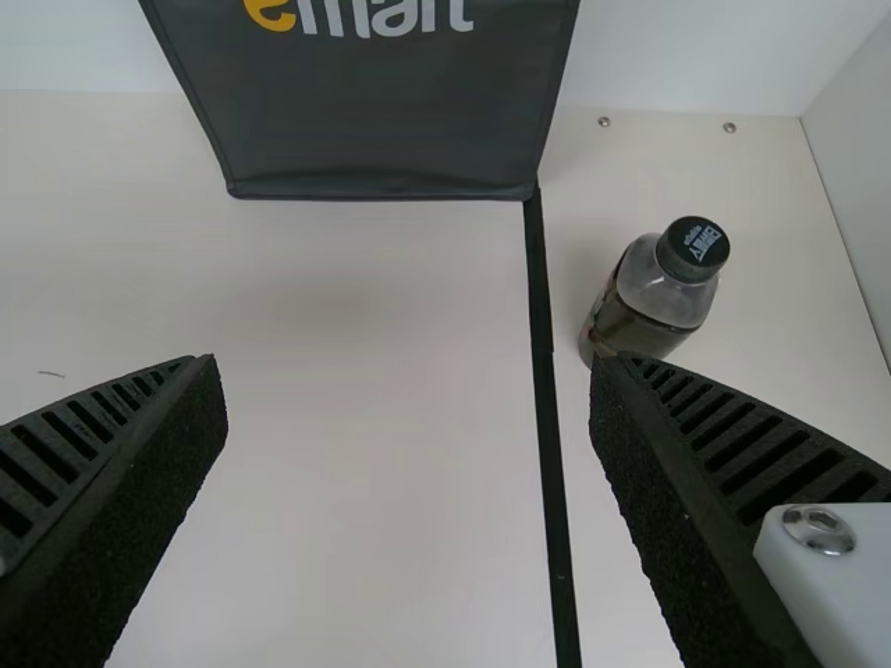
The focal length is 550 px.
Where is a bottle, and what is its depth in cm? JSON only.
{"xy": [655, 294], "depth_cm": 34.9}
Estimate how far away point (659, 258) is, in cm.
33.8
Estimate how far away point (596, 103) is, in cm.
59.3
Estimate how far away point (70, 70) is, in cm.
55.3
